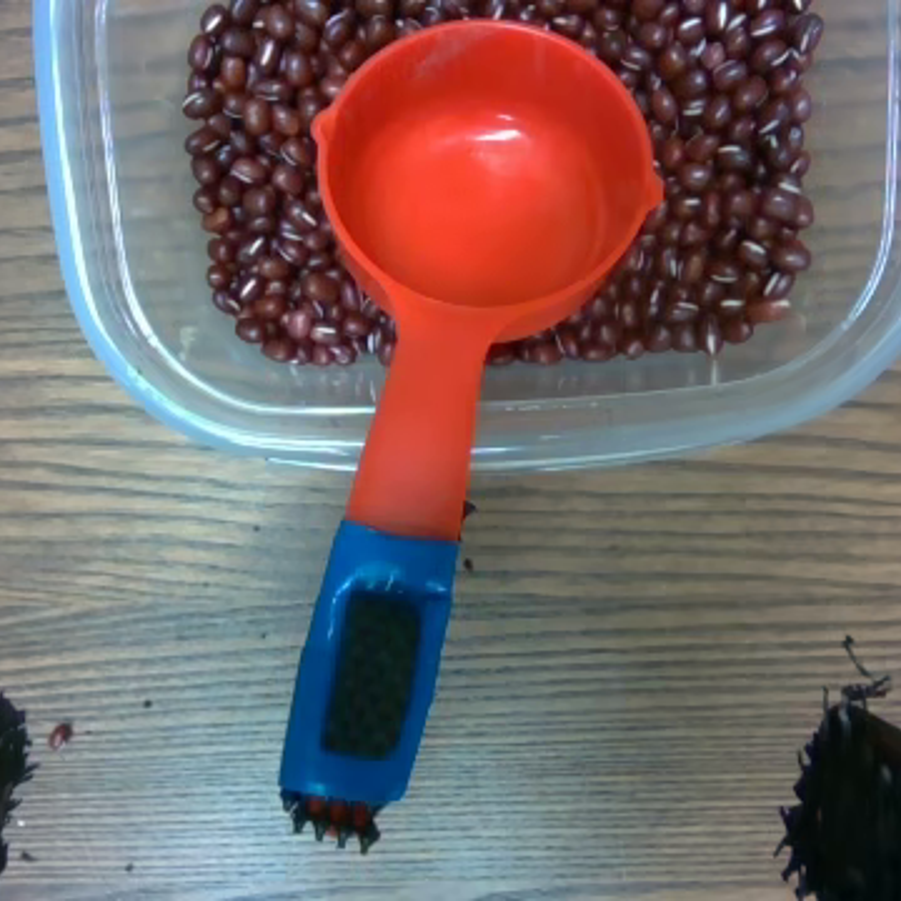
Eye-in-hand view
| the scoop at column 489, row 183 observed depth | 16.7 centimeters |
| the scoop at column 489, row 183 lateral side | right |
| side shift to align with the bowl at column 571, row 414 | right 2.8 centimeters |
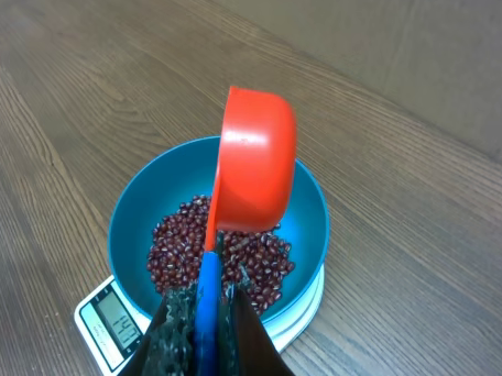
| the bowl at column 175, row 177 observed depth | 33.3 centimeters |
| the scale at column 112, row 324 lateral side | left |
| side shift to align with the bowl at column 175, row 177 | left 4.1 centimeters |
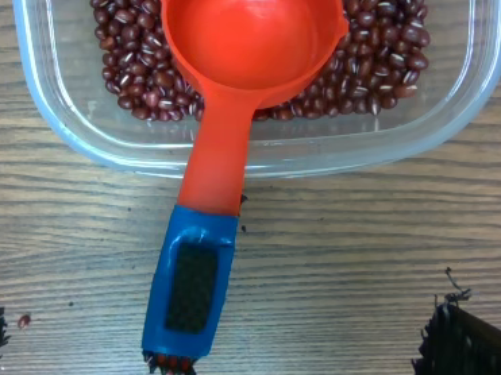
| the bowl at column 299, row 147 observed depth | 15.3 centimeters |
| the bowl at column 299, row 147 lateral side | right |
| side shift to align with the scoop at column 254, row 23 | right 1.4 centimeters |
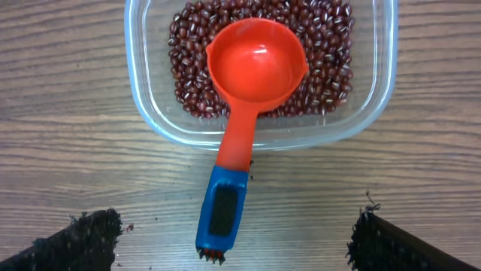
| the bowl at column 306, row 131 observed depth | 15.4 centimeters |
| the scoop at column 256, row 56 lateral side | right |
| side shift to align with the bowl at column 306, row 131 | right 4.2 centimeters |
